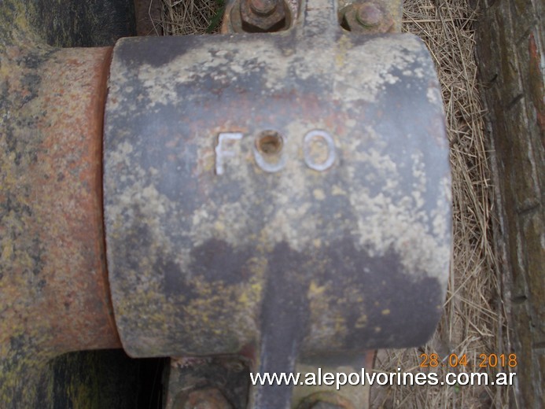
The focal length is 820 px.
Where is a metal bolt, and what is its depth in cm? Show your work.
Position in the image: (202, 400)
Edges: (174, 400), (226, 399)
Size in the image = sqrt((226 - 174)^2 + (400 - 399)^2) = 52 px
True size ≈ 3.5 cm
Depth = focal length * true size / size in the image = 820 * 3.5 / 52 = 55.2 cm
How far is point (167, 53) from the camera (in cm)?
49.8
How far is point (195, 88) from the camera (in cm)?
48.2
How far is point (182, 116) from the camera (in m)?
0.475
